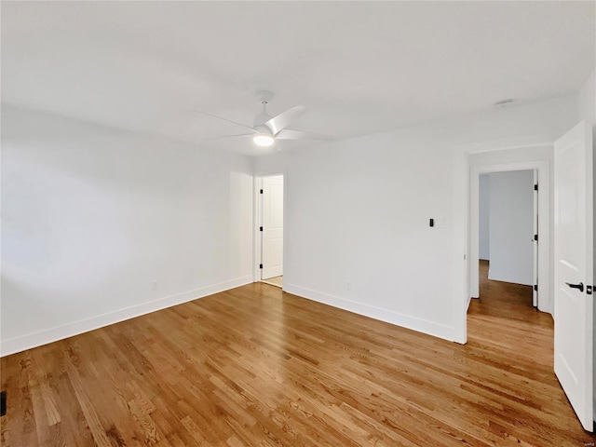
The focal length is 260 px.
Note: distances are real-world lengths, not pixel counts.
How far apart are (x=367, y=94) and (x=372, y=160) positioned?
1.33m

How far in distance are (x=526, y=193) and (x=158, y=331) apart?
674 centimetres

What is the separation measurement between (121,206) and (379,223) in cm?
344

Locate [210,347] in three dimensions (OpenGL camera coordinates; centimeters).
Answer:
(-94, -134, -278)

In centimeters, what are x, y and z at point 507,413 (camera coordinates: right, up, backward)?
(151, -137, -186)

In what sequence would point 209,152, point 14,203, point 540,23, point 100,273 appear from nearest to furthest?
point 540,23 → point 14,203 → point 100,273 → point 209,152

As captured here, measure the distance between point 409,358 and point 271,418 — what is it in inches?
59.0

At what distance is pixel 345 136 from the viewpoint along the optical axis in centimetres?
359

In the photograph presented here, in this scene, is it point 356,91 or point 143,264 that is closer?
point 356,91

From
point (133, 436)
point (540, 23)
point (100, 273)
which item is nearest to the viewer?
point (540, 23)

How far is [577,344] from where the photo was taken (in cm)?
184

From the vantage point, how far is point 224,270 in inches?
184

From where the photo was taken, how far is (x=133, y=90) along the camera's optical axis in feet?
7.39

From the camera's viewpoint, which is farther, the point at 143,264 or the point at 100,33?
the point at 143,264

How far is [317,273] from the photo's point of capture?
13.8 feet

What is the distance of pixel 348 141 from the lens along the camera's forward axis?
12.2ft

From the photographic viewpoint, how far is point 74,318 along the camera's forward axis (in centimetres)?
308

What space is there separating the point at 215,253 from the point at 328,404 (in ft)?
10.4

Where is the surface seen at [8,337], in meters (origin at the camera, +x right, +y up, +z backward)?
(-2.99, -1.18, -2.67)

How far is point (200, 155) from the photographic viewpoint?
4.22 metres

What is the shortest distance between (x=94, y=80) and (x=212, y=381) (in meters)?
2.67

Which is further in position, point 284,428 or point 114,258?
point 114,258

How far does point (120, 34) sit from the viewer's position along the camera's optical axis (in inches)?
59.4
